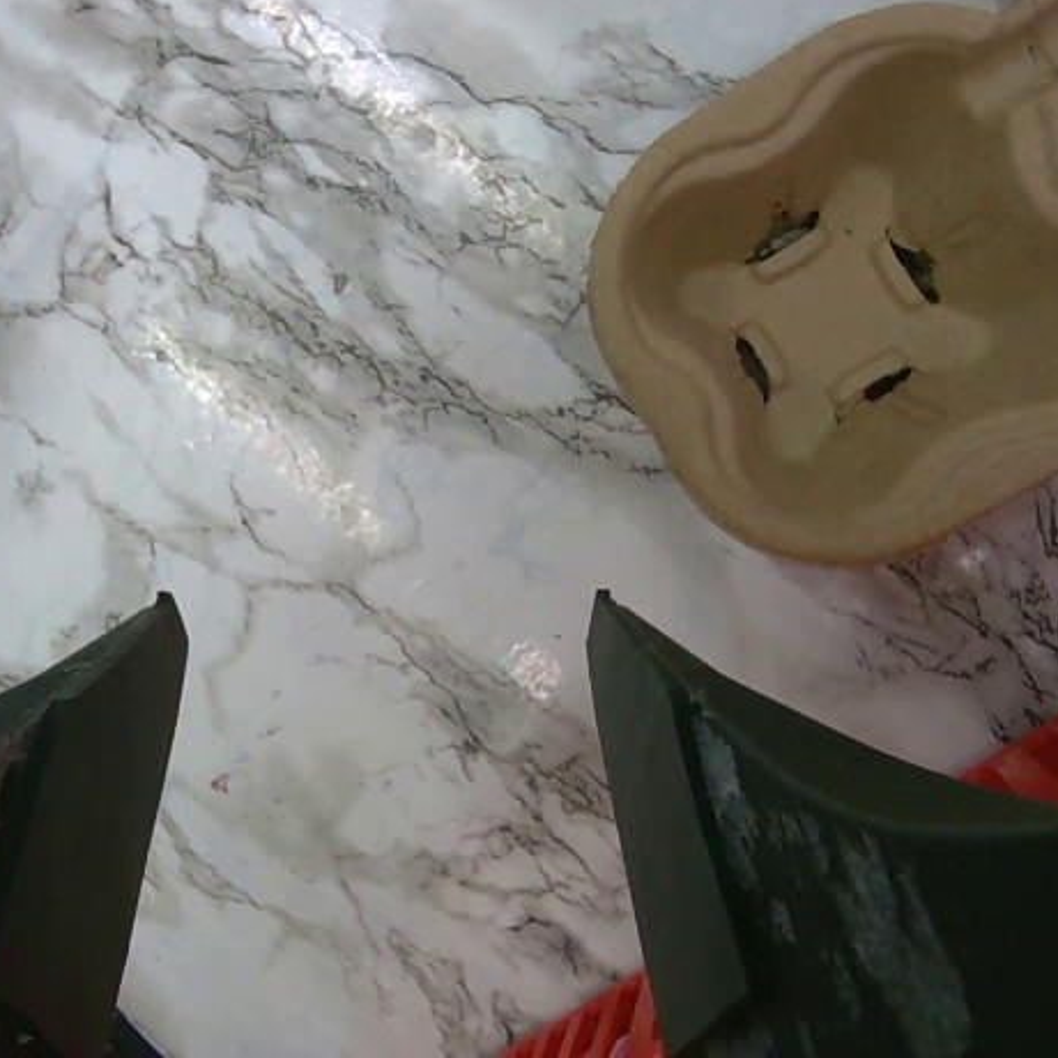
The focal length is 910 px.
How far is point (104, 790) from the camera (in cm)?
11.1
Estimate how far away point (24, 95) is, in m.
0.32
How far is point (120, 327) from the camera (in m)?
0.32
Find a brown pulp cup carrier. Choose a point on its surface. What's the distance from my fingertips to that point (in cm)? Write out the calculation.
Where the fingertips would meet: at (383, 630), depth ~ 14.9 cm
Brown pulp cup carrier: at (875, 325), depth ~ 22.5 cm
Ahead = object depth - fingertip depth = 22.5 - 14.9 = 7.6 cm
Right of the fingertips ~ 12.0 cm
Down from the fingertips ~ -6.6 cm
Distance = sqrt(ahead**2 + right**2 + down**2) = sqrt(7.6**2 + 12.0**2 + (-6.6)**2) = 15.7 cm
